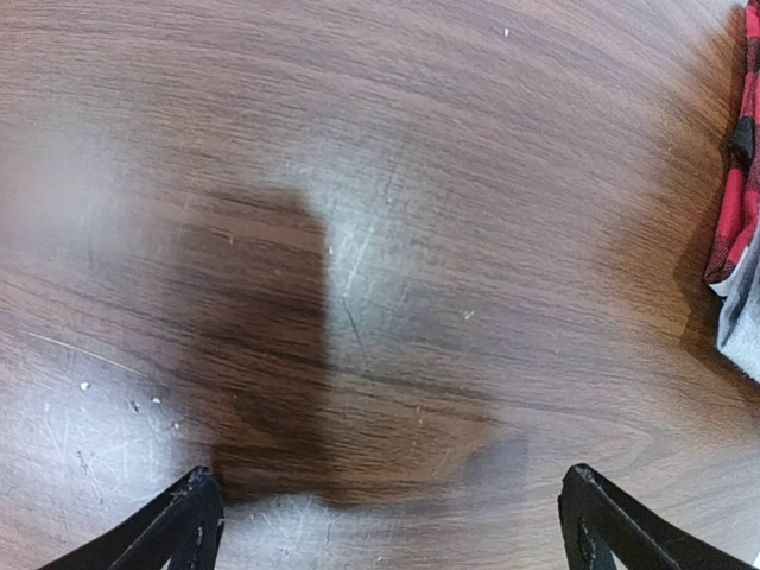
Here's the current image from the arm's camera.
how much up/down does the arm need to go, in the gripper's own frame, to face the red plaid cloth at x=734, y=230 straight on
[cm]
up: 5.7
Along the direction of approach, how far does the red plaid cloth lie ahead of the tips (cm)? Leave out the unit.
5.9
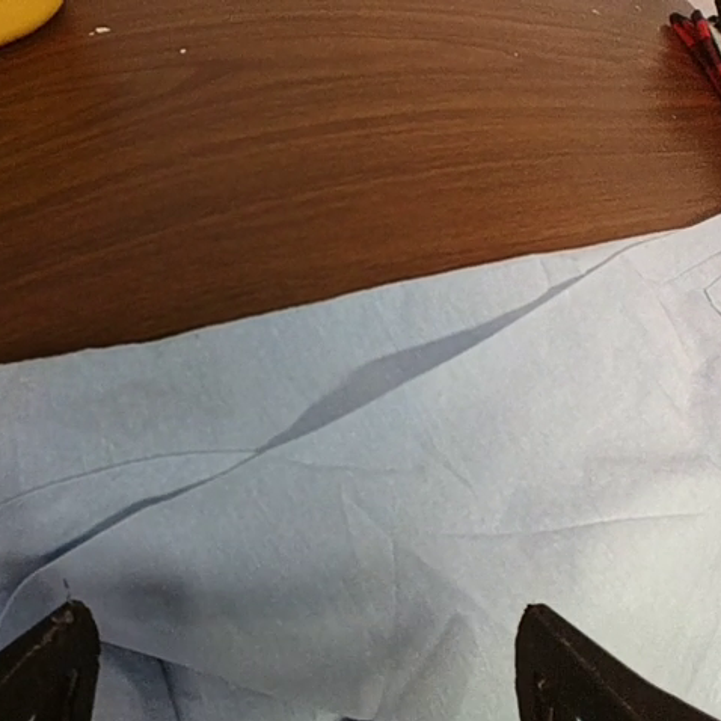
Along the direction of approach, how far does the cloth at x=306, y=512 lie ahead of the tips (cm)? Leave out the unit.
5.2
